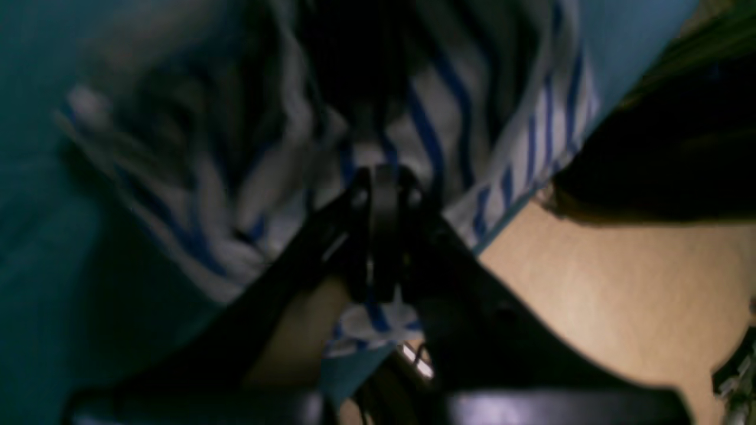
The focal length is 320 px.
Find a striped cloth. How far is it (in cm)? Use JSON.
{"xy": [224, 163], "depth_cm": 15.8}
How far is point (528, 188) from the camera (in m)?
0.195
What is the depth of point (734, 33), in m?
0.546
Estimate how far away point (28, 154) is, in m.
0.146
